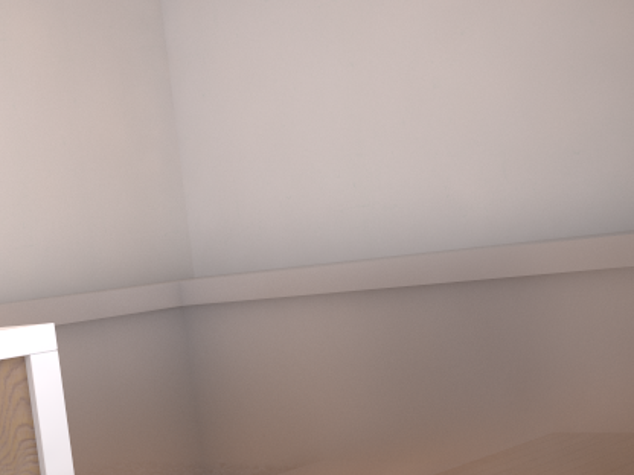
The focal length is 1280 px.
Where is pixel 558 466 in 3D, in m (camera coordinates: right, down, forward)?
(0.59, 0.55, 2.99)

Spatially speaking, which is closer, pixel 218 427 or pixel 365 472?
pixel 218 427

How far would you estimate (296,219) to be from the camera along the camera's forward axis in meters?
2.45

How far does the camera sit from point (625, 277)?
3.27 meters

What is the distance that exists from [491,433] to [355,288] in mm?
534

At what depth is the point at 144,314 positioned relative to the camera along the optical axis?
2.19 metres

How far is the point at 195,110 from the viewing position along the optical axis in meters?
2.30

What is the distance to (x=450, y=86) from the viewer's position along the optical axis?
9.23ft

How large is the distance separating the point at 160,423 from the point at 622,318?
1491 millimetres

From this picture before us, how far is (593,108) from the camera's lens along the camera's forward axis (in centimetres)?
321

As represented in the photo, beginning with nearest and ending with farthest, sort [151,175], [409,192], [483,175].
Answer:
[151,175] → [409,192] → [483,175]

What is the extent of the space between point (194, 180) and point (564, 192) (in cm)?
114

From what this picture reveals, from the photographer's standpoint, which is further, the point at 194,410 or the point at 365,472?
the point at 365,472

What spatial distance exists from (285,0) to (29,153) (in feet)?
2.11

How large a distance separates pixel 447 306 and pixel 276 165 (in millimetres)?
554

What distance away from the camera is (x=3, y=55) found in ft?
6.73

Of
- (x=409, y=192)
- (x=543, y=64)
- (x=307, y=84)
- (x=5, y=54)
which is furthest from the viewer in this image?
(x=543, y=64)

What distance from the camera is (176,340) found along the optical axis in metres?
2.23

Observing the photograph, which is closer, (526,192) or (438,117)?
(438,117)

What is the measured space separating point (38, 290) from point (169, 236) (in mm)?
269

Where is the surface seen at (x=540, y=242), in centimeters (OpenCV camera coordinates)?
(53, 1, 301)

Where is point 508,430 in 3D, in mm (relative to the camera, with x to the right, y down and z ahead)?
(443, 438, 2865)

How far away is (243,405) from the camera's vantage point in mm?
2319
